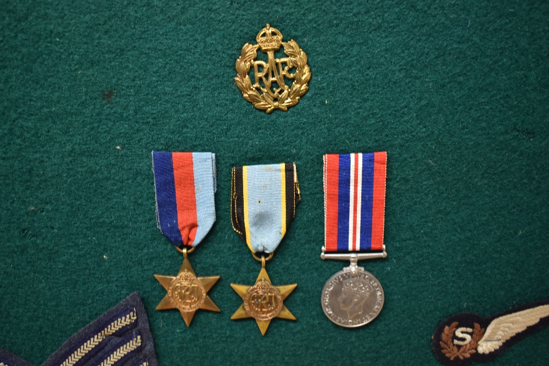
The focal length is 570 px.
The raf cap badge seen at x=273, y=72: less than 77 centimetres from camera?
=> Yes.
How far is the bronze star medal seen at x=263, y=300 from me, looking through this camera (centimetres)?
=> 33.3 centimetres.
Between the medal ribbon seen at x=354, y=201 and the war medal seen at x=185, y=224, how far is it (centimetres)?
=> 9.8 centimetres.
